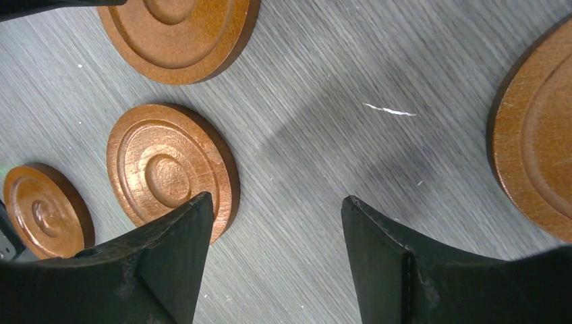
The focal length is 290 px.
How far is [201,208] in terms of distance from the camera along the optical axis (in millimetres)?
129

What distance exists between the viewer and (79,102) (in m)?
0.229

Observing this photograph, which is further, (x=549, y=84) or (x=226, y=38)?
(x=226, y=38)

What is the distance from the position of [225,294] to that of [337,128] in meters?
0.162

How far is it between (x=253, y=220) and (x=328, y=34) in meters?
0.125

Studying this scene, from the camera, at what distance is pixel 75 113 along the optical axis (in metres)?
0.234

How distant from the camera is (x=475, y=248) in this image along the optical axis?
153 mm

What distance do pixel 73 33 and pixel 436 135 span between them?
0.825ft

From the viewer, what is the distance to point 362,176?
16.4cm

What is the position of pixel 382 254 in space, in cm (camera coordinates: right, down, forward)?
(3.1, 2.8, 9.1)

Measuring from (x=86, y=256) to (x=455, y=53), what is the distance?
159mm

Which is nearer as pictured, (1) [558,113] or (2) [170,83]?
(1) [558,113]

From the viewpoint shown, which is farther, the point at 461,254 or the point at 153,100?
the point at 153,100

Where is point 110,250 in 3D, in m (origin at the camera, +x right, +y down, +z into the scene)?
(-0.045, 0.022, 0.076)

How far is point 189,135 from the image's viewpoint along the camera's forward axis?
0.186 m

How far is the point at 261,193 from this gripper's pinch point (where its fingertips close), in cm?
4.4

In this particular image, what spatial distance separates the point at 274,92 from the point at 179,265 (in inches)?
4.19

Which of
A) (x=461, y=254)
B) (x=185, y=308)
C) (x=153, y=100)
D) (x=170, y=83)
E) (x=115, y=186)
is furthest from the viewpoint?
(x=115, y=186)

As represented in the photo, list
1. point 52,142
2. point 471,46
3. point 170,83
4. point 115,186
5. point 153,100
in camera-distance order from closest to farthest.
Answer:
1. point 471,46
2. point 170,83
3. point 153,100
4. point 115,186
5. point 52,142

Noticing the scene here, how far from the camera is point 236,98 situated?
178 mm

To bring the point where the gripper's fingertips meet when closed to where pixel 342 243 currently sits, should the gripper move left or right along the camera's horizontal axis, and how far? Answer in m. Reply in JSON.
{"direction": "right", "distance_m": 0.040}

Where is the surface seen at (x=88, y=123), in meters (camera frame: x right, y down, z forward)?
(-0.156, -0.034, 0.232)

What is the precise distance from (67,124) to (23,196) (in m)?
0.104

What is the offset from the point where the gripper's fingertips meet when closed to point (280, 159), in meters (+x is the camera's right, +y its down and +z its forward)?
(0.002, -0.022, 0.030)

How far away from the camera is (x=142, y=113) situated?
0.194 metres

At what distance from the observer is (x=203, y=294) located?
243 mm

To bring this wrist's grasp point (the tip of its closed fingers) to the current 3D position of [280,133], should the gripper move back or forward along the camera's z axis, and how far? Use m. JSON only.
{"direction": "forward", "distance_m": 0.025}
